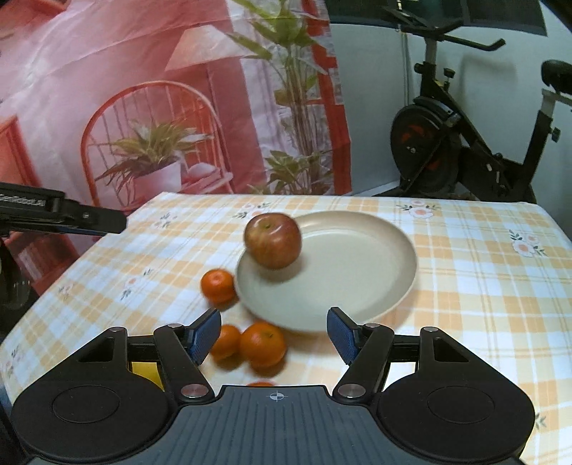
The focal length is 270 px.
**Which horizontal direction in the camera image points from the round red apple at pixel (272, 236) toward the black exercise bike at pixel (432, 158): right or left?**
right

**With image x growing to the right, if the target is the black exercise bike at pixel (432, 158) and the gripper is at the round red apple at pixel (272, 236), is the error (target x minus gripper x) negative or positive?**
positive

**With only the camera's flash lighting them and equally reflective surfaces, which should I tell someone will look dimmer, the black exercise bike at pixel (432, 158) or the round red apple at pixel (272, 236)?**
the black exercise bike

